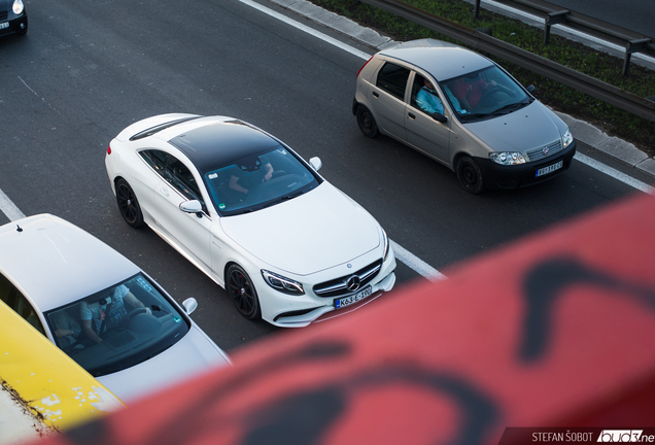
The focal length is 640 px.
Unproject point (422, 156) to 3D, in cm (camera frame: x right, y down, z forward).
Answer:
(153, -107, 1030)

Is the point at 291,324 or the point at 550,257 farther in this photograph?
the point at 291,324

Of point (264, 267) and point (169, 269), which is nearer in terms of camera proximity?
point (264, 267)

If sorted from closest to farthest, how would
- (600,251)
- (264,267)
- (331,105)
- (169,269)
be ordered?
(600,251), (264,267), (169,269), (331,105)

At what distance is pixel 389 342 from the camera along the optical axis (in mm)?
1025

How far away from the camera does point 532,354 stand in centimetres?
93

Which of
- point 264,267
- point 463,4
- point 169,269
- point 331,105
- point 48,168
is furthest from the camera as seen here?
point 463,4

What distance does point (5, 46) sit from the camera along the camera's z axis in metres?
13.4

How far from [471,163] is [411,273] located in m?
2.23

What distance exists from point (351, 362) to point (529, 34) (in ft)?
44.1

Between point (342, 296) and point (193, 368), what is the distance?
180 centimetres

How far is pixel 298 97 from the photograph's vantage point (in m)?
11.8

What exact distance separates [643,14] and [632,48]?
14.1 ft

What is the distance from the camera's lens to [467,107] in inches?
364

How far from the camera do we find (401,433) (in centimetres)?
89

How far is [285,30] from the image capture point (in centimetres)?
1424

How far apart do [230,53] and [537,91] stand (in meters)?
6.17

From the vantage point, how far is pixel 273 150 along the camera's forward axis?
309 inches

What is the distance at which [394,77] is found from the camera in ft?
32.8

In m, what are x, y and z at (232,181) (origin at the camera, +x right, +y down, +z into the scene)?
(-1.10, -0.47, 7.38)

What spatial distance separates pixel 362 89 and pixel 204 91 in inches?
126

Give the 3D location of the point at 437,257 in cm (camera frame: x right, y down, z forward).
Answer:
(137, 43, 801)

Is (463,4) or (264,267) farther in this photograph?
(463,4)
